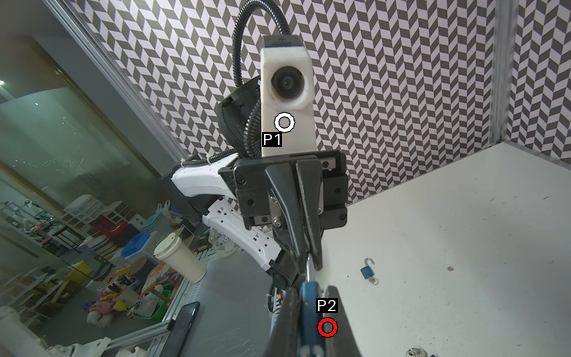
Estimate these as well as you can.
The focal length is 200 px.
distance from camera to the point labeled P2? Roughly 6.6 cm.
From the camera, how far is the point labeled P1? Roughly 14.7 cm.
